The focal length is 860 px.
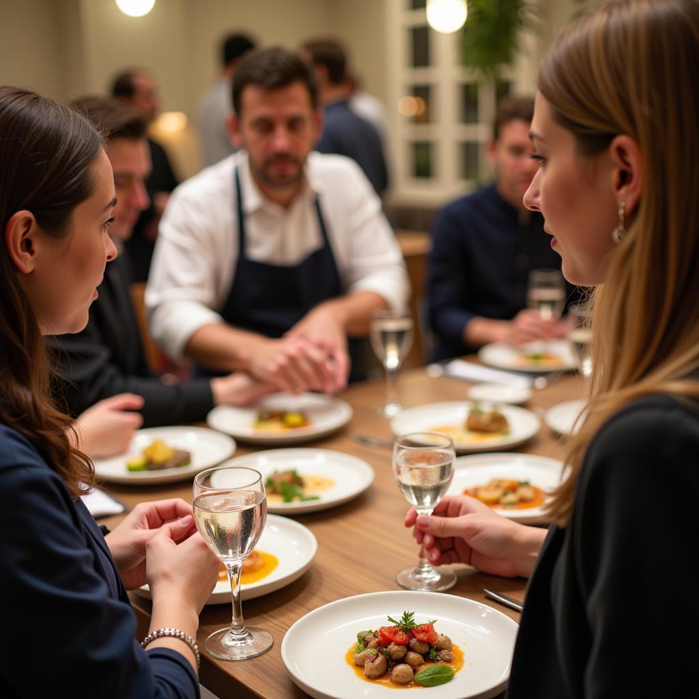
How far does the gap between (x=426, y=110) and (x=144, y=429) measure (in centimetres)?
595

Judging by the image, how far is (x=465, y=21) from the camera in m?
5.09

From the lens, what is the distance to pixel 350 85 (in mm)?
5859

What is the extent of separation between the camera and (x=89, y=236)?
1.13 metres

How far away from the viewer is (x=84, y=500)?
1.68m

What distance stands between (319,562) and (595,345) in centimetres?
63

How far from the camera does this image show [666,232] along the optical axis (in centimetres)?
82

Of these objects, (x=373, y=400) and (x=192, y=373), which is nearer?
(x=373, y=400)

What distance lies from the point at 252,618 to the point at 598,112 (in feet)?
2.78

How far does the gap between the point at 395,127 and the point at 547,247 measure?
15.6ft

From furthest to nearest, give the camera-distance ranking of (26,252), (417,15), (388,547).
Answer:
(417,15)
(388,547)
(26,252)

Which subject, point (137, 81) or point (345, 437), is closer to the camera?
point (345, 437)

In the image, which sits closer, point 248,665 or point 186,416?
point 248,665

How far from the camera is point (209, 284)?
2.93 meters

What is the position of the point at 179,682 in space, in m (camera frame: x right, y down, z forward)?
(-0.20, 0.39, 1.02)

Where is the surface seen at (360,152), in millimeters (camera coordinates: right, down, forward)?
(69, -1277, 5598)

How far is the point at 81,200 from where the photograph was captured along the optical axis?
1.11 metres

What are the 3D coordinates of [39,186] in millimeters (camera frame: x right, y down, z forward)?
(-372, -196, 1037)

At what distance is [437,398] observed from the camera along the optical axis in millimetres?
2385

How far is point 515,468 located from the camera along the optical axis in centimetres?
180

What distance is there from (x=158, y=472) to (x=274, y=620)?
0.63 meters

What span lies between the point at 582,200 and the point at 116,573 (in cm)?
78

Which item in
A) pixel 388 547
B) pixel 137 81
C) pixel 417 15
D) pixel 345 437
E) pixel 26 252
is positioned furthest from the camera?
pixel 417 15
